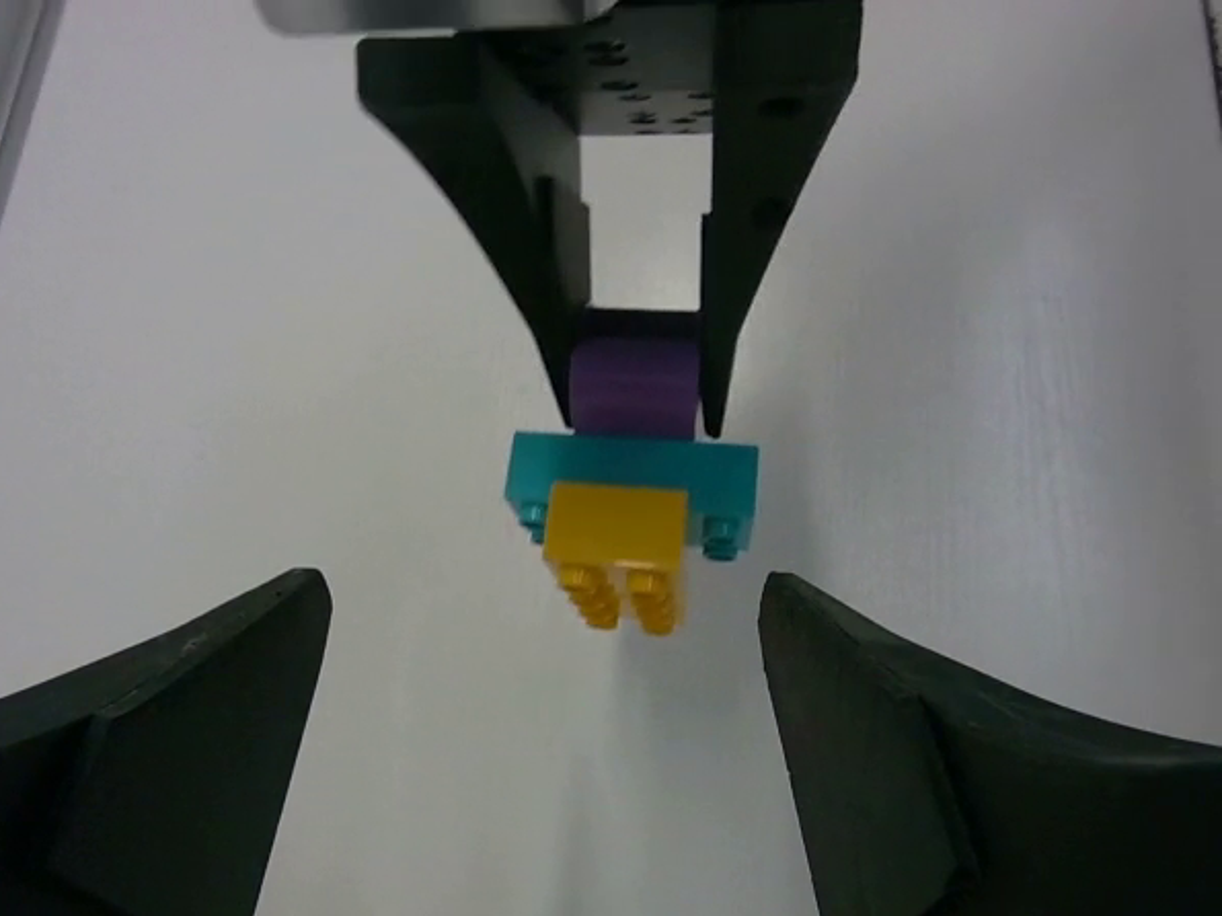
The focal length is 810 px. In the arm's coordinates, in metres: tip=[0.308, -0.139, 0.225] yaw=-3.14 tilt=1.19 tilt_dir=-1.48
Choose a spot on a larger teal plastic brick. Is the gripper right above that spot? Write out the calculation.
Larger teal plastic brick: at (717, 473)
Going straight down, the gripper lands at: (668, 684)
Offset right in the image ≈ 0.032 m
Offset up in the image ≈ 0.038 m
Image right, in the arm's axes = (cos(yaw), sin(yaw)) = (cos(-3.14), sin(-3.14)) = (-1.000, -0.002)
Image up, in the arm's axes = (-sin(yaw), cos(yaw)) = (0.002, -1.000)
Move = offset right · image right + offset up · image up = 0.032 · (-1.000, -0.002) + 0.038 · (0.002, -1.000) = (-0.032, -0.038) m
New position = tip + move = (0.308, -0.139) + (-0.032, -0.038) = (0.276, -0.177) m
Distance to move = √((-0.032)² + (-0.038)²) = 0.050 m
Lined up (within 0.02 m)? 0.050 ≥ 0.02, so no
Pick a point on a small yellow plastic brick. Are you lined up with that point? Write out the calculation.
Small yellow plastic brick: at (613, 535)
Going straight down, the gripper lands at: (668, 684)
Offset right in the image ≈ 0.008 m, after correcting for the viewing angle (in raw pixels, the point is left of the landing spot)
Offset up in the image ≈ 0.019 m
Image right, in the arm's axes = (cos(yaw), sin(yaw)) = (cos(-3.14), sin(-3.14)) = (-1.000, -0.002)
Image up, in the arm's axes = (-sin(yaw), cos(yaw)) = (0.002, -1.000)
Move = offset right · image right + offset up · image up = 0.008 · (-1.000, -0.002) + 0.019 · (0.002, -1.000) = (-0.008, -0.019) m
New position = tip + move = (0.308, -0.139) + (-0.008, -0.019) = (0.300, -0.158) m
Distance to move = √((-0.008)² + (-0.019)²) = 0.021 m
Lined up (within 0.02 m)? 0.021 ≥ 0.02, so no
